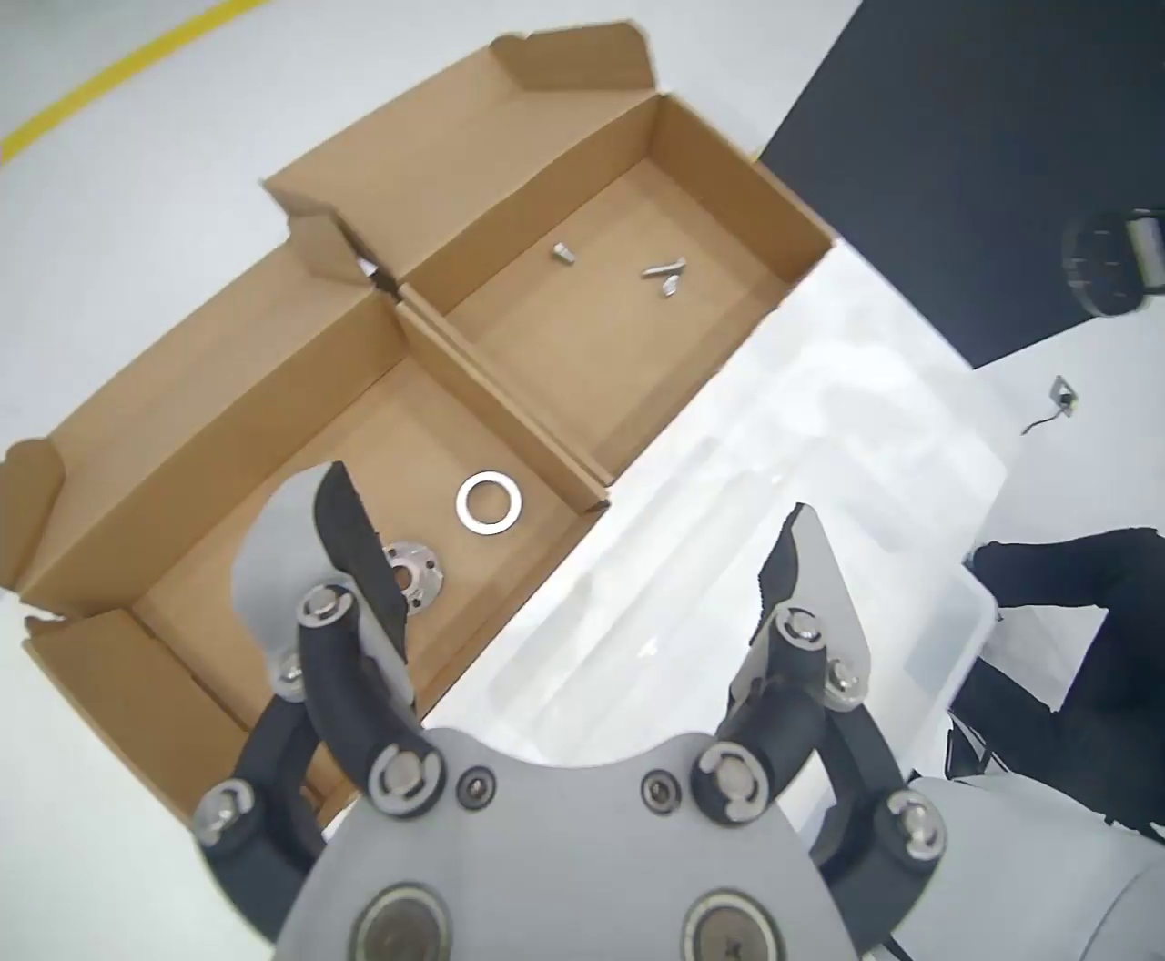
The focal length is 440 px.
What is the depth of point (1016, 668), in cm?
121.5
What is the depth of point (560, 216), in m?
0.405
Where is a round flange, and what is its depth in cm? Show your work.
Location: (413, 573)
Opposite edges: (405, 542), (430, 604)
Apparent size = √((430 − 405)² + (604 − 542)²) = 67 px
Actual size ≈ 5.2 cm
Depth = focal length × actual size ÷ apparent size = 440 × 5.2 ÷ 67 = 34.1 cm
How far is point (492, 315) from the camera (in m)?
0.386
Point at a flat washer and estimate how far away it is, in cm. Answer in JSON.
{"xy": [490, 500], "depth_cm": 35.4}
